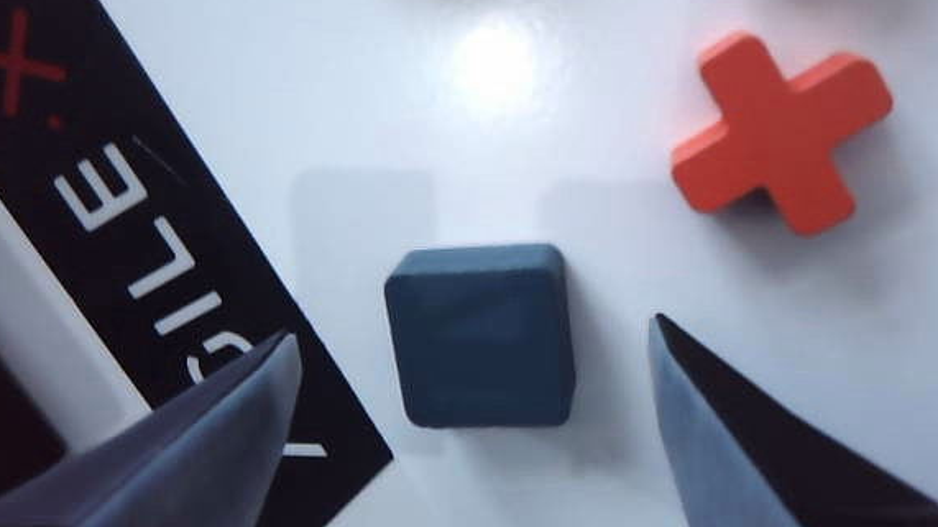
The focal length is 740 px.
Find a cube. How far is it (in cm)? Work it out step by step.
Pixel: (478, 316)
Opposite edges: (474, 249), (485, 426)
Span in pixels = √((485 − 474)² + (426 − 249)²) = 177 px
True span ≈ 3.3 cm
Depth = focal length × true span ÷ span in pixels = 740 × 3.3 ÷ 177 = 13.8 cm
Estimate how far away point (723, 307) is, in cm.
14.1
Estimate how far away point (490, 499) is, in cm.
16.4
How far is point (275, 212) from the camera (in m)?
0.15
